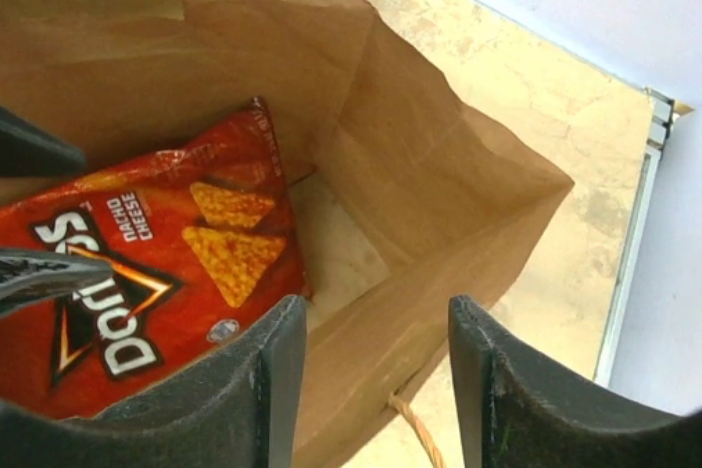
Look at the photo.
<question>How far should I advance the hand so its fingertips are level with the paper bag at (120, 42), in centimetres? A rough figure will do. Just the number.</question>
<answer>16</answer>
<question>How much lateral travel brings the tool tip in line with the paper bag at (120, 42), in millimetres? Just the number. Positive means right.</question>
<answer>-123</answer>
